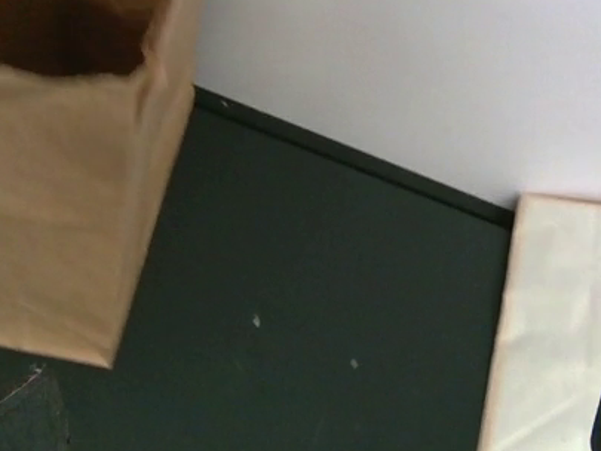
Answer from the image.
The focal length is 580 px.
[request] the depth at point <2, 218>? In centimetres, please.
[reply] 25.6 cm
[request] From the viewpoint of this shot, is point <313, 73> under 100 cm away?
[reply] yes
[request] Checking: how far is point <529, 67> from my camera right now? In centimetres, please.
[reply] 44.8 cm
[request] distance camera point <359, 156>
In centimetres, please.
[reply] 57.7 cm
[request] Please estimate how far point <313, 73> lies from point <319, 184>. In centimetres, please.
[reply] 10.4 cm
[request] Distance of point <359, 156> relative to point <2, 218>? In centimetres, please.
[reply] 37.8 cm
